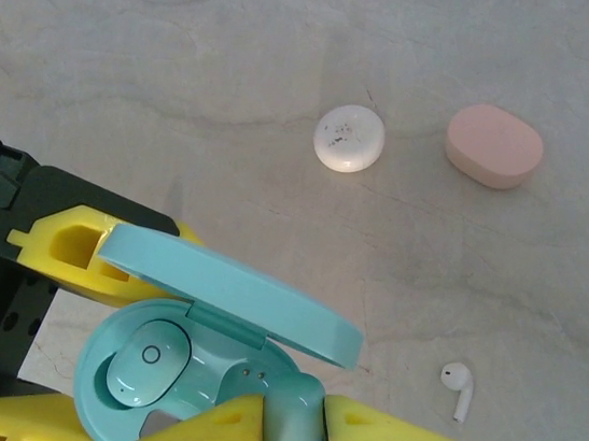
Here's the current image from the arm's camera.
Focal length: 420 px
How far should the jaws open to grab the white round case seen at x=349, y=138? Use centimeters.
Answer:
roughly 4.8 centimeters
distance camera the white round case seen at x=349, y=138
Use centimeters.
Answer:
roughly 28.7 centimeters
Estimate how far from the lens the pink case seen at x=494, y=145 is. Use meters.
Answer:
roughly 0.261 meters
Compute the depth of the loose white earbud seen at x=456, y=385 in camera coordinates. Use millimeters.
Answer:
roughly 241 millimeters
